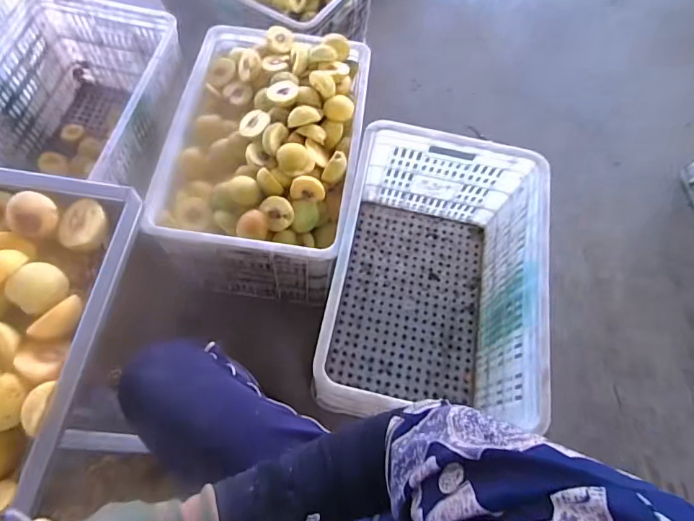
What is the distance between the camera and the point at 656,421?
932 mm

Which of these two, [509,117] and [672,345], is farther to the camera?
[509,117]

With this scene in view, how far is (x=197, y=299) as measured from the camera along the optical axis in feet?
3.101

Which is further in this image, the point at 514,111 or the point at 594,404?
the point at 514,111

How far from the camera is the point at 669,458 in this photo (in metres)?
0.902

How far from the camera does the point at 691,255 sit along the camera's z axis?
43.34 inches

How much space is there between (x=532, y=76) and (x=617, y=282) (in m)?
0.659

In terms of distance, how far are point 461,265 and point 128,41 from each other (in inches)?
36.91

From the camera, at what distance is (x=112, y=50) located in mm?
1034

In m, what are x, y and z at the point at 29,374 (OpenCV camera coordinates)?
(-0.348, 0.125, 0.457)

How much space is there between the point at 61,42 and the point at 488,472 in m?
1.257

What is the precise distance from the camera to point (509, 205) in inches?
37.39

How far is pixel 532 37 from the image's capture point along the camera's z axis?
1.413 meters

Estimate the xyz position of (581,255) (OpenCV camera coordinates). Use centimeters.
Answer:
(56.9, -1.3, 110.0)

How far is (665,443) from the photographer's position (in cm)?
91.5

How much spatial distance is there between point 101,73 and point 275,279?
75.4 centimetres

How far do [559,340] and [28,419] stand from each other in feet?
3.226

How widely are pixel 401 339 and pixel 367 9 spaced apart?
2.802ft

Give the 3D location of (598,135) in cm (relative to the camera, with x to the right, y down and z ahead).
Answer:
(65.6, -32.8, 118.8)

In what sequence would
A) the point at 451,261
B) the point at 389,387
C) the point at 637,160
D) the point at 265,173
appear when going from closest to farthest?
1. the point at 265,173
2. the point at 389,387
3. the point at 451,261
4. the point at 637,160

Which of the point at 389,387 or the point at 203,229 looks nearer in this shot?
the point at 203,229

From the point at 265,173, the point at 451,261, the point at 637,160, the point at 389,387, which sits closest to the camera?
the point at 265,173

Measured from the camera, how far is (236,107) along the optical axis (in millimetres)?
878
